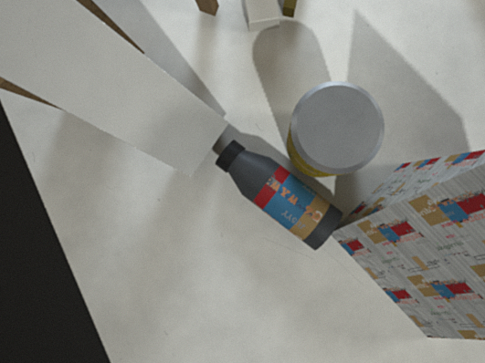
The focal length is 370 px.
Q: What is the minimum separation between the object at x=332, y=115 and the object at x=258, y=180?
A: 0.008 m
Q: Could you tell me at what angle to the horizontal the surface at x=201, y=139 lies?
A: 55 deg
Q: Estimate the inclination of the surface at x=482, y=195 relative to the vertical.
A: 28 deg
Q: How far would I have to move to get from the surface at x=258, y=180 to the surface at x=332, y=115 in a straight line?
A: 0.104 m
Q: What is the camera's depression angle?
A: 85 deg
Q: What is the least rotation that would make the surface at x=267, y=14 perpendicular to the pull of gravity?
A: 2 deg
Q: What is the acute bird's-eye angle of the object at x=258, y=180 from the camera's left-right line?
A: 38 deg
